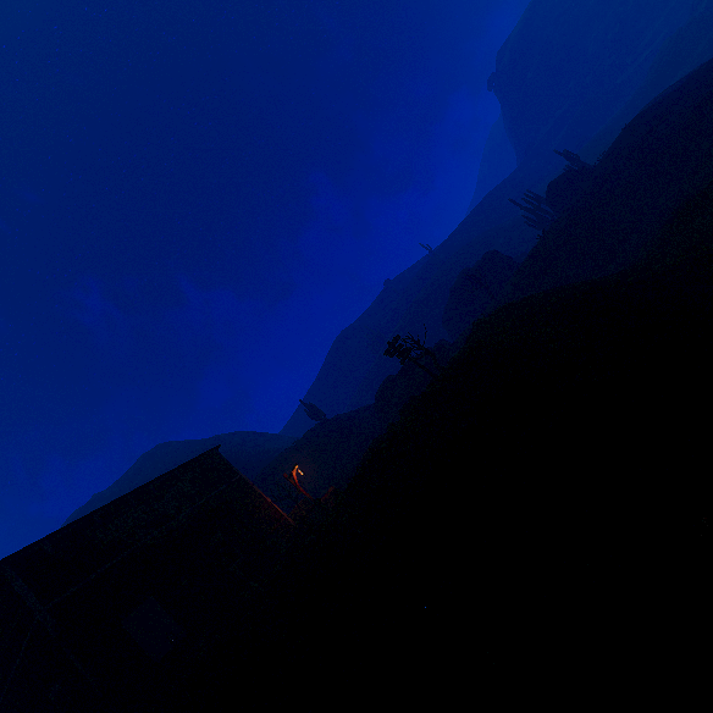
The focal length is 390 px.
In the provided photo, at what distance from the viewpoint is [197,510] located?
18.1 meters

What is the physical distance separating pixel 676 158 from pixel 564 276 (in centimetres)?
1172

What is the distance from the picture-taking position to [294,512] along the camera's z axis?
21466mm

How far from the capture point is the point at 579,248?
31.8 meters

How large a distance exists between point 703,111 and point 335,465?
40.9 metres

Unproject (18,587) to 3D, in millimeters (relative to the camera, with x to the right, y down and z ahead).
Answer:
(-10734, 7356, 12429)

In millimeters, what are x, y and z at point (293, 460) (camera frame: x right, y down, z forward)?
(-6245, 10322, 38660)

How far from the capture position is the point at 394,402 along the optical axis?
3521cm

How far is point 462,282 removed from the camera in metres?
48.1

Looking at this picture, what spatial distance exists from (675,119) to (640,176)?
16.4 feet

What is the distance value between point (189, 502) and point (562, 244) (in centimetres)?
3370

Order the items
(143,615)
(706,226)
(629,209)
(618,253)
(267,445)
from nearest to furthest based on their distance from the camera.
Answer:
(706,226), (143,615), (618,253), (629,209), (267,445)

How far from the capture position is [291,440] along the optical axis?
212 ft

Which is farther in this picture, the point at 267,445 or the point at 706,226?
the point at 267,445

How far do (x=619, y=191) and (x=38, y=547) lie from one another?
4388cm

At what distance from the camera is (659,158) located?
3123 centimetres

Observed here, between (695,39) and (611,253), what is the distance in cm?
6507

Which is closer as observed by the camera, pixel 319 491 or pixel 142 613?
pixel 142 613

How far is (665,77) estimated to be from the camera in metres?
65.0

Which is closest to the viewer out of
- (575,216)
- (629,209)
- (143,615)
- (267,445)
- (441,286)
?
(143,615)

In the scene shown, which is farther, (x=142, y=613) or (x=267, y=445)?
(x=267, y=445)

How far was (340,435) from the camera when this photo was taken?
4064cm

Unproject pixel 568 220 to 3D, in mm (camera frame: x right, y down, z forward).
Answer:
(19039, -12234, 35175)
